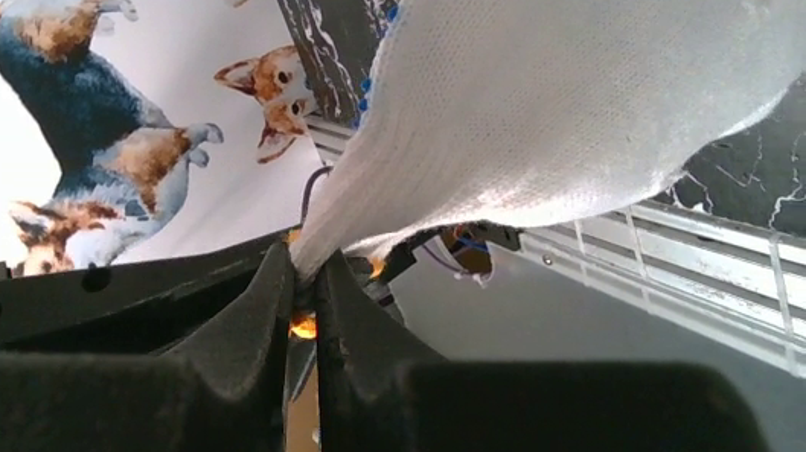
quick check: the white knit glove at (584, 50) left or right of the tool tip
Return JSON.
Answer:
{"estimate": "right"}
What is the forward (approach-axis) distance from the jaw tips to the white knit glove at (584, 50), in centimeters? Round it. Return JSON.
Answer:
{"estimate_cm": 3}
